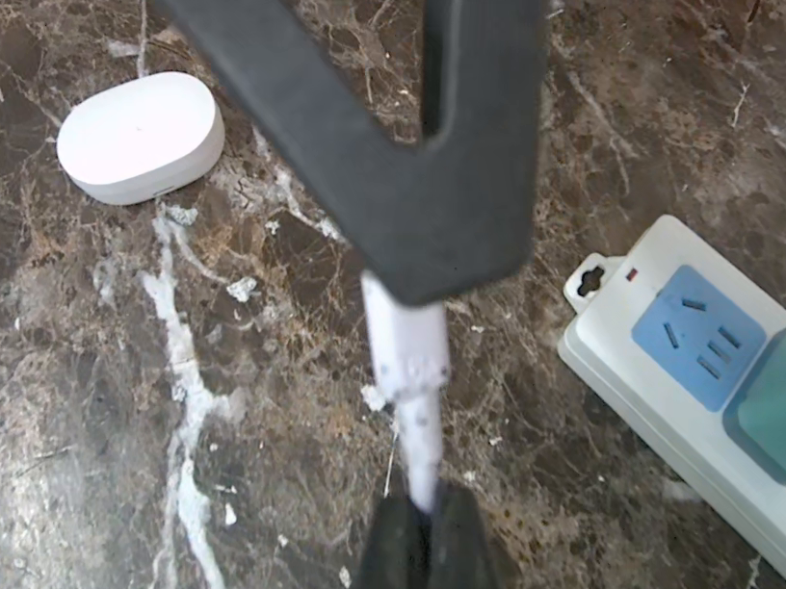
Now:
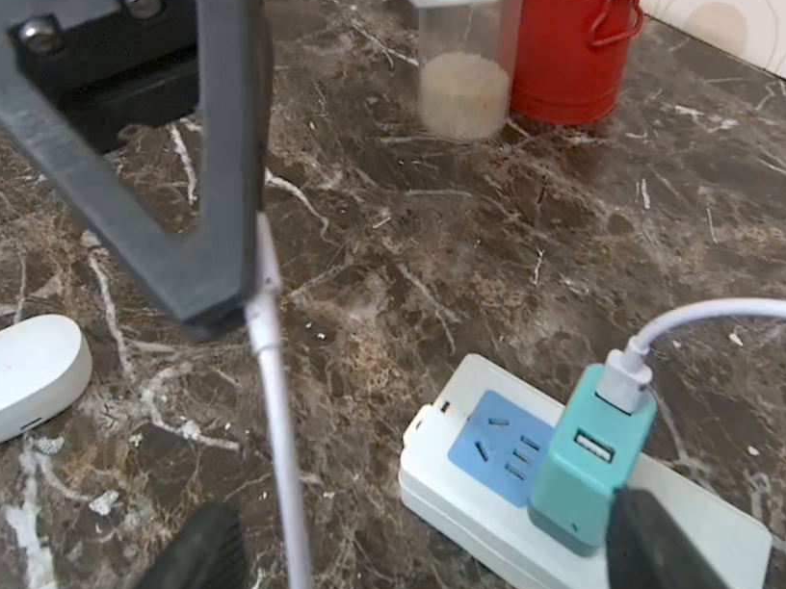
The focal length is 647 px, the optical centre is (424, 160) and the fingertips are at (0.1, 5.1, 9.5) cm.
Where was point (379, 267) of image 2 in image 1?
[546, 72]
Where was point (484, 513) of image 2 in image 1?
[663, 402]
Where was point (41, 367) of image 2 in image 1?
[176, 136]
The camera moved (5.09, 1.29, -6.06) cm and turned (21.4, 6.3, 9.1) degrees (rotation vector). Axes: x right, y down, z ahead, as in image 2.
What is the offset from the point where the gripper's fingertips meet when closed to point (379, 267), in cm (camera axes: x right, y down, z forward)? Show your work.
Match in image 1: (546, 72)
Lens distortion: small
Corrected for the turn = (546, 72) rotated by (-21.4, -6.3, -9.1) degrees = (478, 303)
Shift in x = 478 - 379 = 99 px
Pixels from centre = 478 - 424 = 54 px
Depth = (focal length * move right - pixels from centre * move ahead) / shift = (647 * 5.09 - 54 * (-6.06)) / 99 = (3293.23 - (-327.24)) / 99 = 3620.47 / 99 = 36.6 cm
Right of the camera ≈ -2.5 cm
Down from the camera ≈ 5.6 cm
Offset = (right, down, depth) - fingertips = (-2.5, 5.6, 36.6) - (0.1, 5.1, 9.5) = (-2.6, 0.5, 27.1) cm
Is that point where the fingertips would close? no
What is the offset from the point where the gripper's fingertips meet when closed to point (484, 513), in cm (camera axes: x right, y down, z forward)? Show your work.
Match in image 1: (663, 402)
Lens distortion: small
Corrected for the turn = (663, 402) rotated by (-21.4, -6.3, -9.1) degrees = (693, 671)
Shift in x = 693 - 484 = 209 px
Pixels from centre = 693 - 424 = 269 px
Depth = (focal length * move right - pixels from centre * move ahead) / shift = (647 * 5.09 - 269 * (-6.06)) / 209 = (3293.23 - (-1630.14)) / 209 = 4923.37 / 209 = 23.6 cm
Right of the camera ≈ 2.2 cm
Down from the camera ≈ 12.1 cm
Offset = (right, down, depth) - fingertips = (2.2, 12.1, 23.6) - (0.1, 5.1, 9.5) = (2.1, 7.0, 14.1) cm
Is that point where the fingertips would close? no
